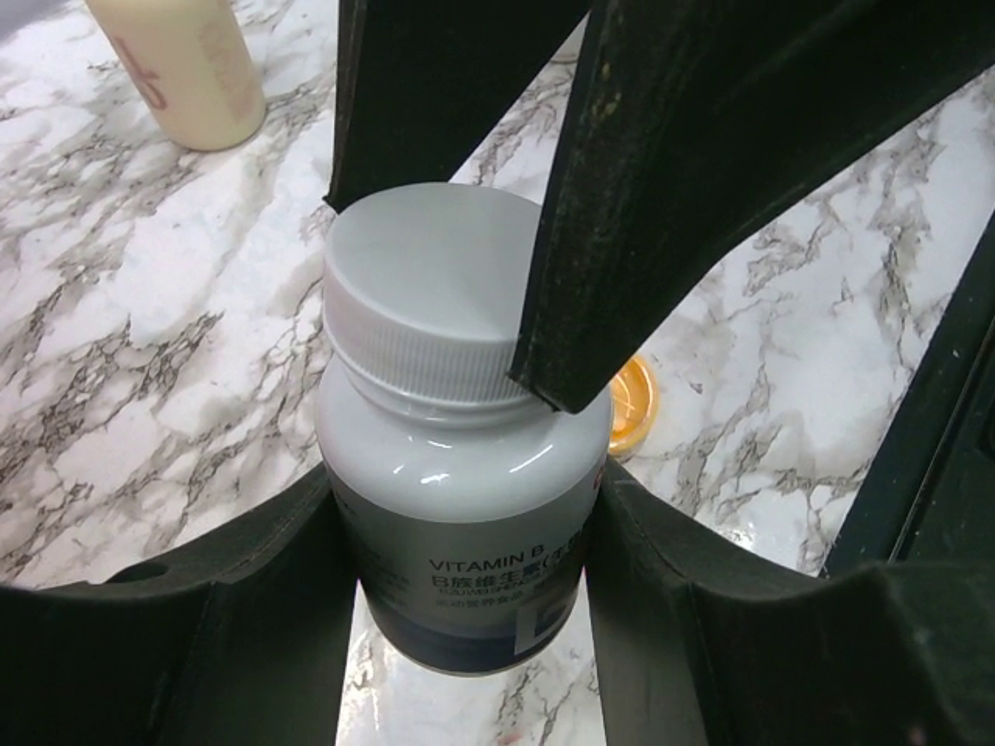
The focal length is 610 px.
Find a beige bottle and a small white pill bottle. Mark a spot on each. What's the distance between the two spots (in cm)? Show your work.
Beige bottle: pixel (181, 50), depth ≈ 36.6 cm
Small white pill bottle: pixel (464, 482), depth ≈ 8.6 cm
Difference in the image plane ≈ 28.6 cm
Depth difference = 36.6 − 8.6 = 28.0 cm
Straight-line distance = √(difference in the image plane² + depth difference²) = √(28.6² + 28.0²) = 40.0 cm
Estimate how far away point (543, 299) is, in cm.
6.8
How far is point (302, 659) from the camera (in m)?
0.10
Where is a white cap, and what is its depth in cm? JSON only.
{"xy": [426, 260], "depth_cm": 8.1}
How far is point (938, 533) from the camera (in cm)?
34.3
